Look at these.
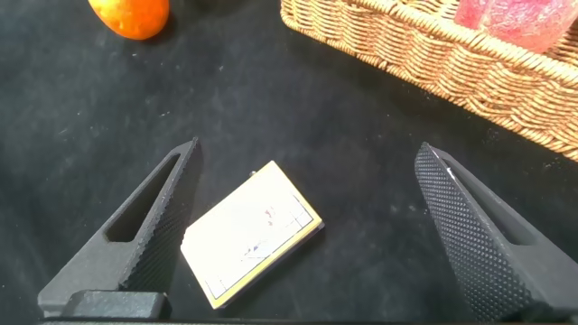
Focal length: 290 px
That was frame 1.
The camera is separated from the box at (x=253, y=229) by 215 millimeters.
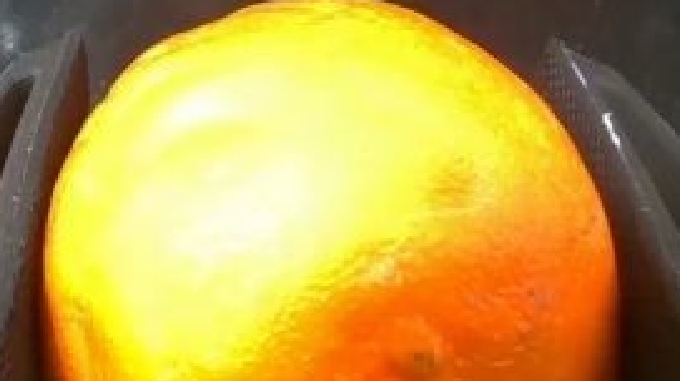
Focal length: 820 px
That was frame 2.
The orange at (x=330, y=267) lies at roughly 76 millimeters from the camera.
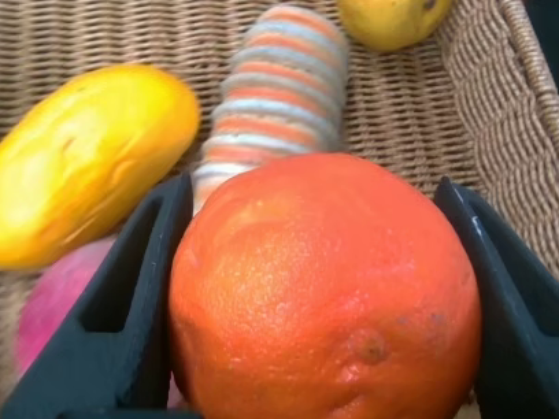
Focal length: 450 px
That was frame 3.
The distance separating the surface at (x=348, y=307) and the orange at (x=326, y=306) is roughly 4 millimeters.
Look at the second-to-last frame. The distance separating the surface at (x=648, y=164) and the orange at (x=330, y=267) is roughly 50 millimeters.
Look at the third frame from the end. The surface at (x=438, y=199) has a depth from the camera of 112 millimeters.
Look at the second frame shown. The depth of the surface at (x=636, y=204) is 98 millimeters.
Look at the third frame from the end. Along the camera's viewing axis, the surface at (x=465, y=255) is 95 millimeters out.
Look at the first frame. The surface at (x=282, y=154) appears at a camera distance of 249 millimeters.
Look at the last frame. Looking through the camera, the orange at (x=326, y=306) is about 75 millimeters away.
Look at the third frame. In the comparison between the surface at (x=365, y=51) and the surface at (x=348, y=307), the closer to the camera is the surface at (x=348, y=307).
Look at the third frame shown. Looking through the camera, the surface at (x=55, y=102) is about 185 millimeters away.
